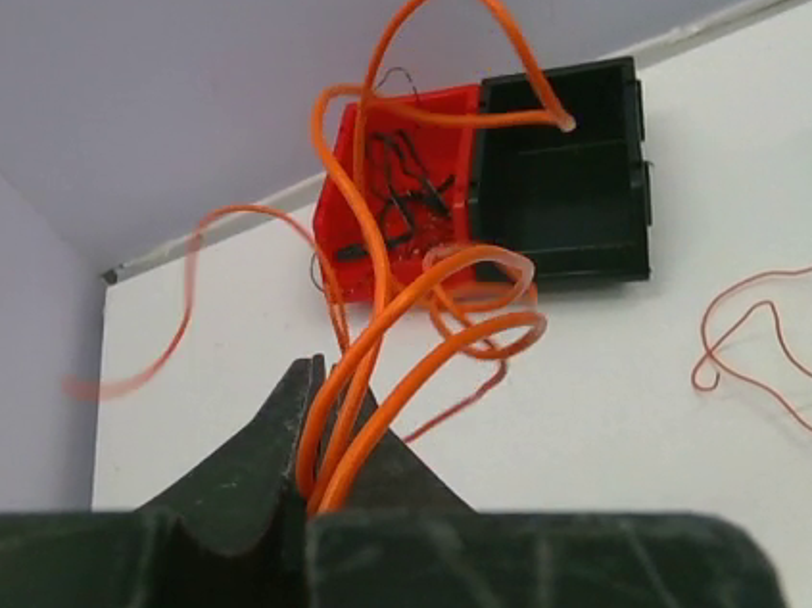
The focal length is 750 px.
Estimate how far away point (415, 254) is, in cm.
58.9
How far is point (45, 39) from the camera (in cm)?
60.2
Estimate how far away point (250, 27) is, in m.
0.628
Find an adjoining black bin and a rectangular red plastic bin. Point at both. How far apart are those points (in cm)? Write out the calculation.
Adjoining black bin: at (565, 200), depth ≈ 60.2 cm
Rectangular red plastic bin: at (334, 219), depth ≈ 58.7 cm
Gap across the image ≈ 18.5 cm
Depth gap = 60.2 − 58.7 = 1.5 cm
Total distance = √(gap across the image² + depth gap²) = √(18.5² + 1.5²) = 18.6 cm
